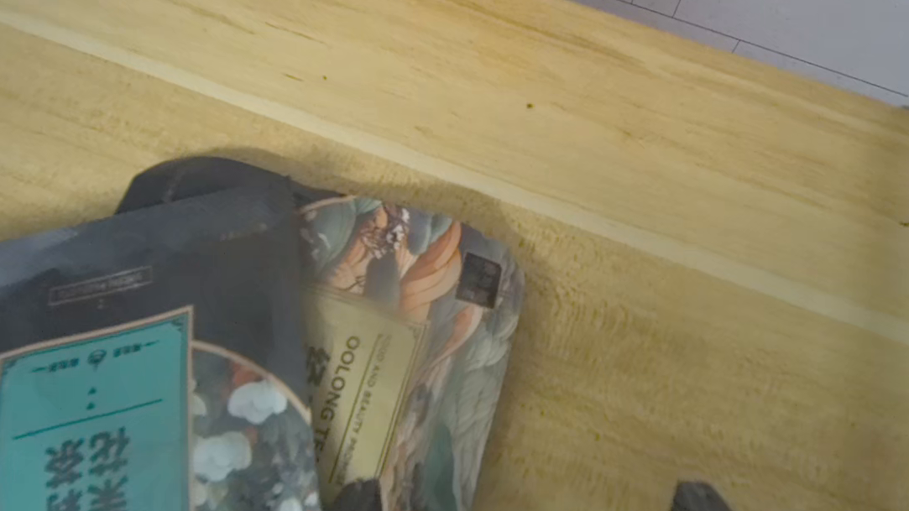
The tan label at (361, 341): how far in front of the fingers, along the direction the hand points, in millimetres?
26
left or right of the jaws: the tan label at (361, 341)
left
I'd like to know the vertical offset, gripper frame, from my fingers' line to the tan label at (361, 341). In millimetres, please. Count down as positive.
-11
